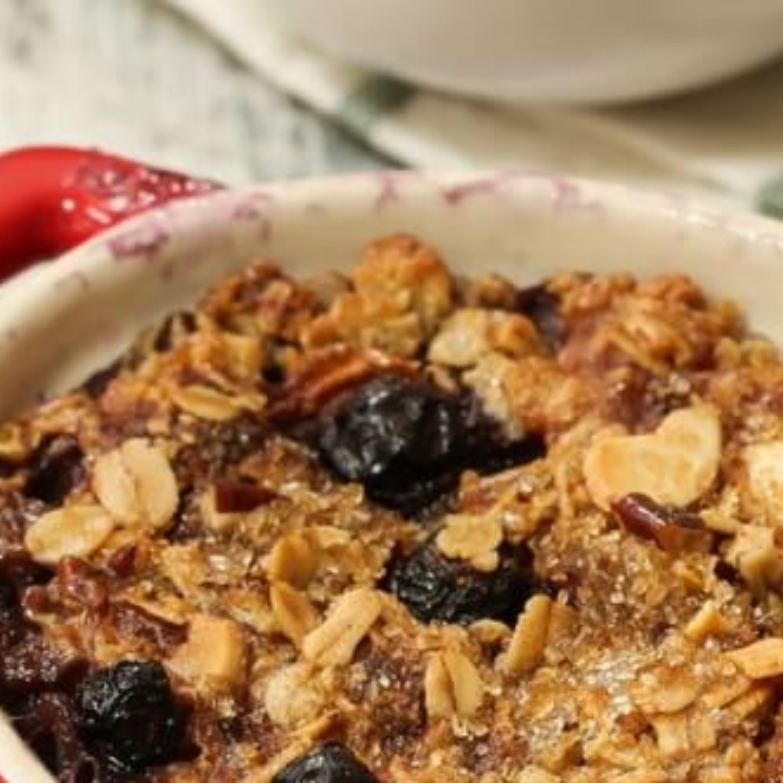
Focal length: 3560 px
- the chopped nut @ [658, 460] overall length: 0.4in
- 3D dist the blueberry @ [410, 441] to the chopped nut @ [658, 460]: 0.8in
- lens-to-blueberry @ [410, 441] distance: 10.9in
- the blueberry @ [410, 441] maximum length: 0.6in
